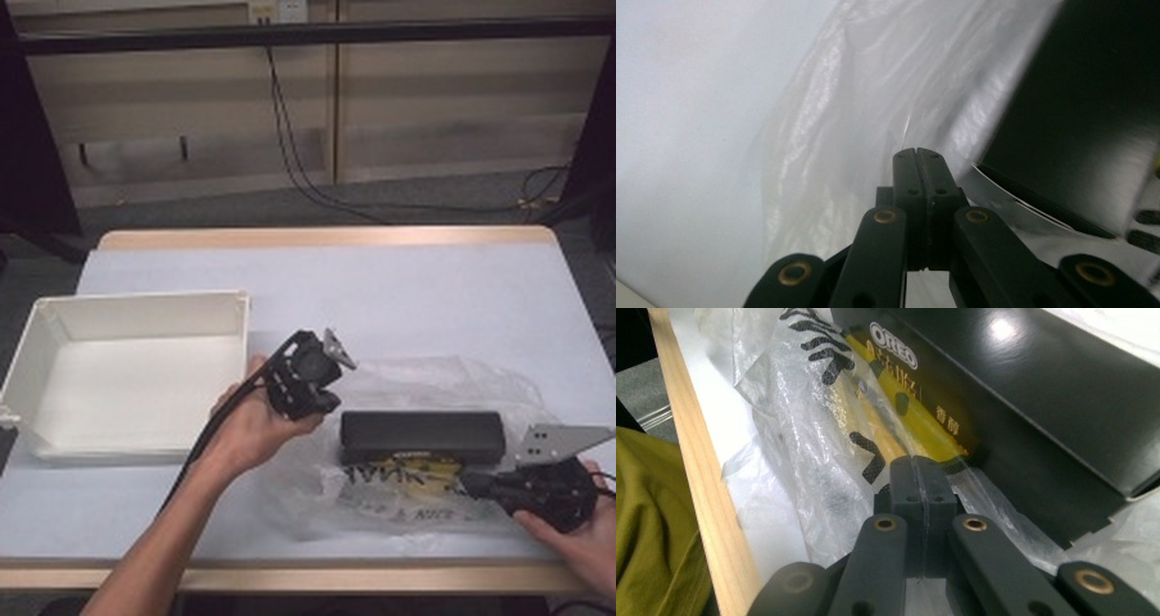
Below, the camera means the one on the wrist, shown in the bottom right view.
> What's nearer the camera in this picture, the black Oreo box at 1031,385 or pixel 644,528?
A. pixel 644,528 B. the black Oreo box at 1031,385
B.
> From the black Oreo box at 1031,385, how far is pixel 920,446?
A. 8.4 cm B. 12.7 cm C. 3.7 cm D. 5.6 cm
D.
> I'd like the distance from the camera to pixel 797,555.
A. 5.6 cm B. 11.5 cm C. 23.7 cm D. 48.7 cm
B.
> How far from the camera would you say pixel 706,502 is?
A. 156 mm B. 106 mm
A.
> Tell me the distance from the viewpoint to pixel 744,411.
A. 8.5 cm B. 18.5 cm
B.
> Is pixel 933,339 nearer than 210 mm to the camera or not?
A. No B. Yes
B.
